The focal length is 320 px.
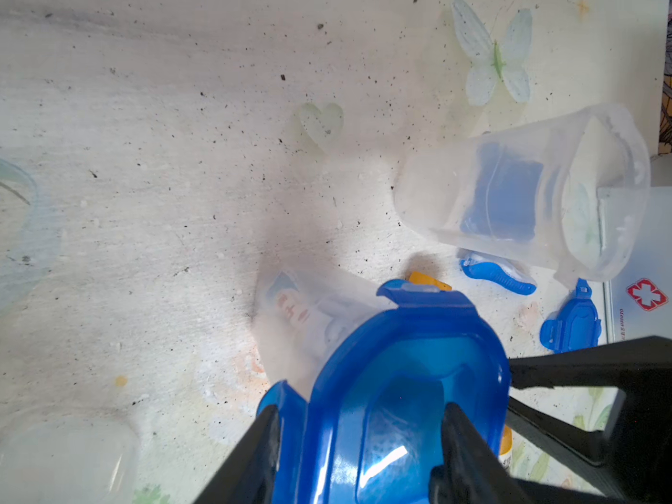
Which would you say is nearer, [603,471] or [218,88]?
[603,471]

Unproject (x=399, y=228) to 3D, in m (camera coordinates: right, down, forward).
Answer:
(0.055, -0.019, 0.267)

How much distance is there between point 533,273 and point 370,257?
0.698 ft

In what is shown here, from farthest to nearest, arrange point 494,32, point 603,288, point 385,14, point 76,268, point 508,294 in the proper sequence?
point 603,288, point 508,294, point 494,32, point 385,14, point 76,268

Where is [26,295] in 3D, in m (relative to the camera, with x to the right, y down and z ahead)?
(-0.159, 0.021, 0.182)

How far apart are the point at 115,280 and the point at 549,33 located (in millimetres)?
428

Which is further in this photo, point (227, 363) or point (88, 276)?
point (227, 363)

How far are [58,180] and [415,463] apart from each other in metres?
0.211

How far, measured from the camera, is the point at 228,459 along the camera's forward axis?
77 millimetres

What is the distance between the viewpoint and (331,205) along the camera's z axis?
0.241 meters

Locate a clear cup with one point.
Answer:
(521, 194)

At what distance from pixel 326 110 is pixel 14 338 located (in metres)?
0.214

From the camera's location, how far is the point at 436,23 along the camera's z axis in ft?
0.837

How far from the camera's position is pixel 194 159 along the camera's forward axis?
203mm

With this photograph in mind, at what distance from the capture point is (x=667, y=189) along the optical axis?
306mm

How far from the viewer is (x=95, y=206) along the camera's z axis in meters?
0.188

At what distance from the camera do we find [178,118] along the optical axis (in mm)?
197

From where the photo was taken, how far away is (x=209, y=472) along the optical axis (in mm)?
231
